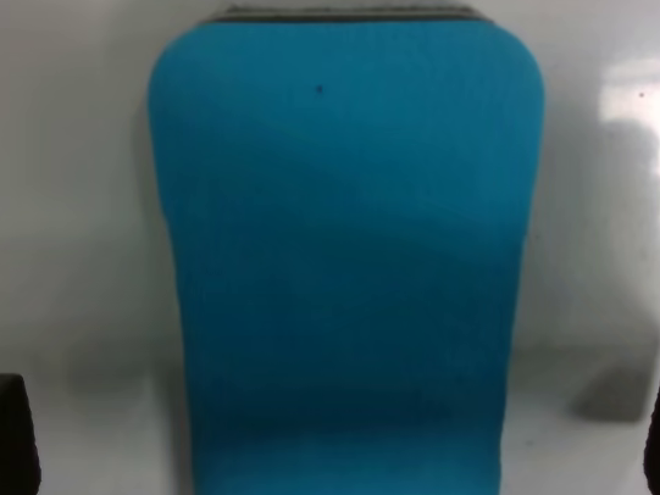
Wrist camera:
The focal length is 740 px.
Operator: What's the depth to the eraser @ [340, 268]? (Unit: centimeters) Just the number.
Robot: 11.6
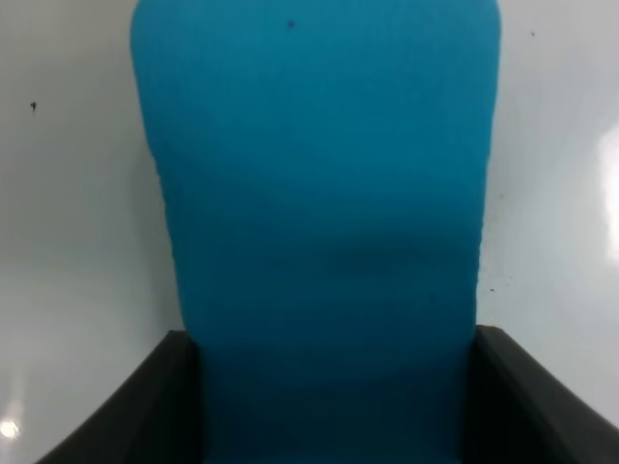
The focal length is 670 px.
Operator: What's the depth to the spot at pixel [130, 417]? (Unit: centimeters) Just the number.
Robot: 8.9
